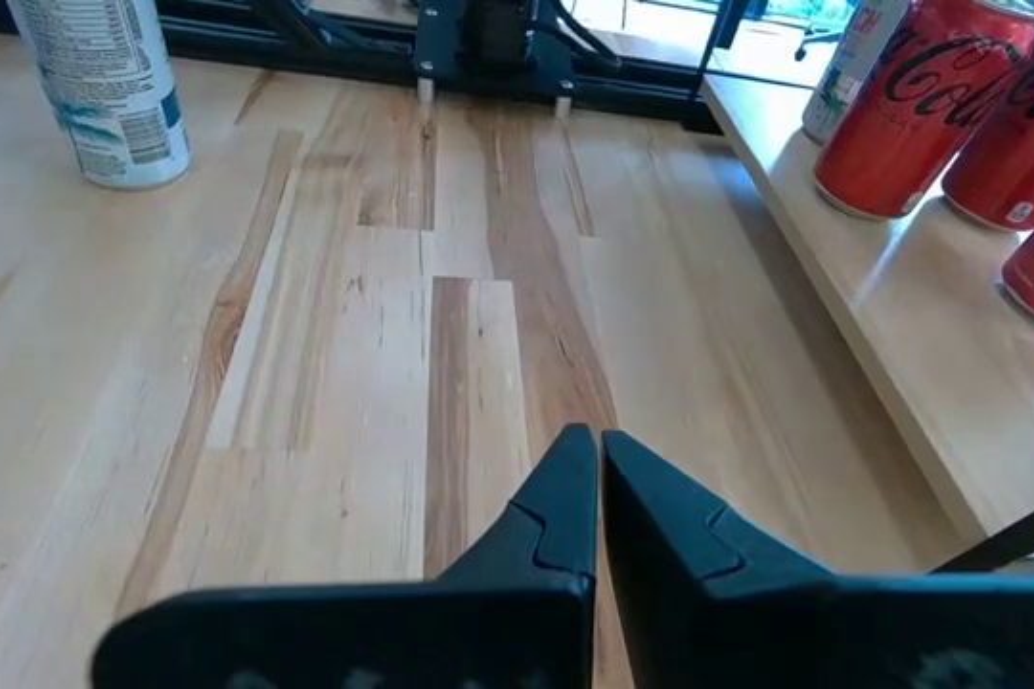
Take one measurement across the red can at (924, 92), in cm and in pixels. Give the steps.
Actual size ≈ 6.3 cm
Endpoints: (877, 63), (976, 125)
Size in the image = √((976 - 877)² + (125 - 63)²) = 117 px
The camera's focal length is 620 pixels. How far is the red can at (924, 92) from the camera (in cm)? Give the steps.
Depth = focal length · actual size / size in the image = 620 · 6.3 / 117 = 33.4 cm
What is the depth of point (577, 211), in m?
0.409
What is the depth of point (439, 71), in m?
0.460
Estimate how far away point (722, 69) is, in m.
0.510
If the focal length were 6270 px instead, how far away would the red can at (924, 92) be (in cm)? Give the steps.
Depth = focal length · actual size / size in the image = 6270 · 6.3 / 117 = 337.6 cm
